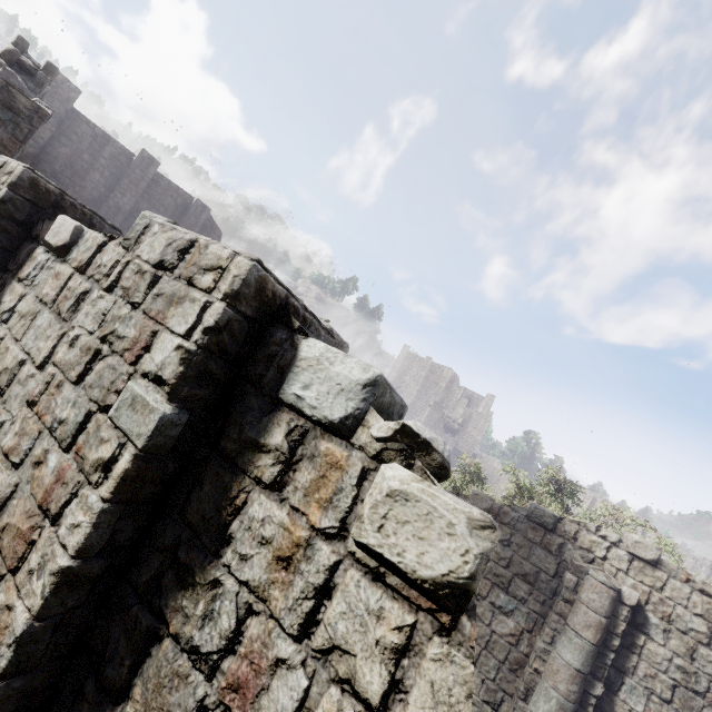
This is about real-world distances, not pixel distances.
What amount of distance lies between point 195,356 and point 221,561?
3.97 ft

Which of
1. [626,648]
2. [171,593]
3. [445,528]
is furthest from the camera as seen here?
[626,648]

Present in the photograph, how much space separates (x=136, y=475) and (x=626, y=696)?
11.3 m

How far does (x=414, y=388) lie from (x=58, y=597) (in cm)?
6769

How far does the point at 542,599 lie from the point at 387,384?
32.3ft

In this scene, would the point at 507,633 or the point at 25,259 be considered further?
the point at 507,633

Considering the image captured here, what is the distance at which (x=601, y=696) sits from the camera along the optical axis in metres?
7.63

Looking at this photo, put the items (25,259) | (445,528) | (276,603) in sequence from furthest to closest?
(25,259) → (276,603) → (445,528)

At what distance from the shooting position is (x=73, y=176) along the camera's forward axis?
2181 cm

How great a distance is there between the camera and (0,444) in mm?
2539

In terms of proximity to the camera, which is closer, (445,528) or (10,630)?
(445,528)

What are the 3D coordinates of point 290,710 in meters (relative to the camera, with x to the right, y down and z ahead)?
(-0.31, 1.68, 1.69)

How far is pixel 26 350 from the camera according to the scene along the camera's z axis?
359cm

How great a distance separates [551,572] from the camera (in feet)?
29.2

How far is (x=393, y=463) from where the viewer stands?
190 centimetres

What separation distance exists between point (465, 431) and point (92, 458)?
6872 cm

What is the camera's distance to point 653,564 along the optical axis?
8242 mm

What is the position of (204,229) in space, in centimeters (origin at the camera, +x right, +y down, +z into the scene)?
(-1194, -993, 2800)

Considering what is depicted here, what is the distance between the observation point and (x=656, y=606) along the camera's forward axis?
8031 millimetres

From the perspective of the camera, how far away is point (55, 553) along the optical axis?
2.01 m

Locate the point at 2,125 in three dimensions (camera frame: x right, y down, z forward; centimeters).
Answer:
(-604, -395, 609)

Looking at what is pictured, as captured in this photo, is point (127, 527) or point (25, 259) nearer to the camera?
point (127, 527)
